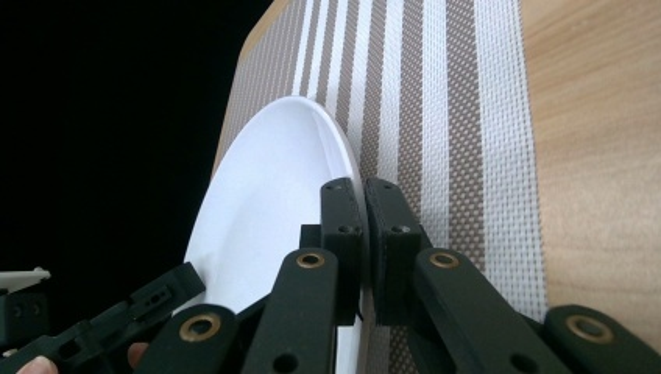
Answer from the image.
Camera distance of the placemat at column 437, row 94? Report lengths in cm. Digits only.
12.2
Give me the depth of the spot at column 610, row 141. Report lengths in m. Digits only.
0.075
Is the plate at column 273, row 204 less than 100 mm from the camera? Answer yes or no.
no
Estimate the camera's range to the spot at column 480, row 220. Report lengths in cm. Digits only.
9.5
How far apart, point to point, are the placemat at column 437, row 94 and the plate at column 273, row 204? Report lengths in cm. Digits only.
11.5
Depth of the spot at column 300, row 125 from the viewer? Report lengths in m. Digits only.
0.183
